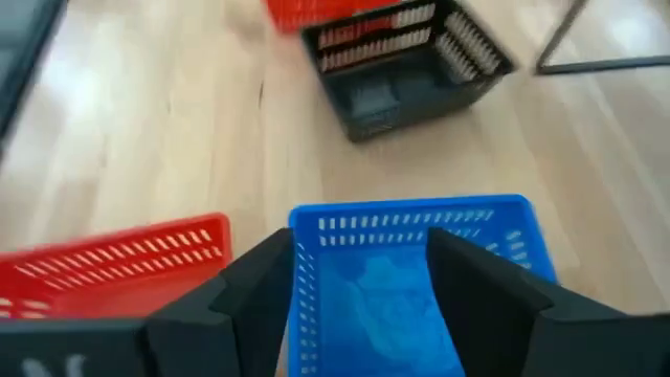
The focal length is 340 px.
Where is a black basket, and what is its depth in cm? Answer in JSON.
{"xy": [408, 61], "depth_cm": 33.6}
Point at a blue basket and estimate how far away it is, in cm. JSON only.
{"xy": [366, 323], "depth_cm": 23.4}
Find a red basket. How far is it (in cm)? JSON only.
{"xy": [112, 275], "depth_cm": 23.8}
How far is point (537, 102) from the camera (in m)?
0.32
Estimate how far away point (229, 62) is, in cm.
35.0
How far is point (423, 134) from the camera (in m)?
0.31
